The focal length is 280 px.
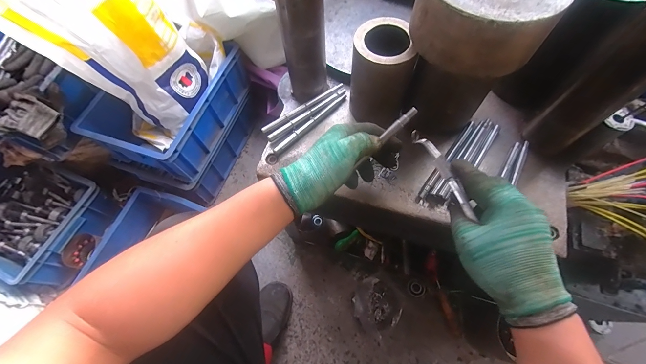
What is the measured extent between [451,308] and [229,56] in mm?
890

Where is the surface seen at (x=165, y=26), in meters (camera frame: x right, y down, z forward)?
(-0.352, -0.347, 0.632)

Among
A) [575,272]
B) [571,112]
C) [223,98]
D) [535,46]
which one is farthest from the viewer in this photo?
[223,98]

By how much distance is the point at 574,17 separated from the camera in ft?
1.273

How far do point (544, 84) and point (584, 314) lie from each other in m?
0.554

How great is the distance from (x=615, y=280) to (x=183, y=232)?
0.656 meters

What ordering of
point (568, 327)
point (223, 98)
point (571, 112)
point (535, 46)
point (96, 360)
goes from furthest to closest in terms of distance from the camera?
point (223, 98), point (571, 112), point (535, 46), point (96, 360), point (568, 327)

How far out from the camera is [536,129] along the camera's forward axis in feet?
1.414

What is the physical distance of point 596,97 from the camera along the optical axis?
0.348m

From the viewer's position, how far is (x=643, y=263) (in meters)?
0.451

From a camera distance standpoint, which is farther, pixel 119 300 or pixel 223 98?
pixel 223 98

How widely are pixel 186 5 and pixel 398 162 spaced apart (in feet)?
2.439

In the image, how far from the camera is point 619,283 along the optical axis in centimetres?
45.6

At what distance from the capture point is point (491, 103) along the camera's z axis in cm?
49.0

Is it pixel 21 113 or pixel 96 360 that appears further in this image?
pixel 21 113

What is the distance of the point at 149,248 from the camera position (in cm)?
29.9

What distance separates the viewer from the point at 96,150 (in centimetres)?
83.6

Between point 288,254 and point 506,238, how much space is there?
65.2 centimetres

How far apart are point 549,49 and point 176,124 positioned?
81.9 centimetres

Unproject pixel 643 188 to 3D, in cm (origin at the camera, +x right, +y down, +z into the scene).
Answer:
(49.9, 0.9, 43.9)

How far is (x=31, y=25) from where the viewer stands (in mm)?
473

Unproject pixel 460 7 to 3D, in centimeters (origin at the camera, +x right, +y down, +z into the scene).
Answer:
(13.1, -16.6, 26.9)

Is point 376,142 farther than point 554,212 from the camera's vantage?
No
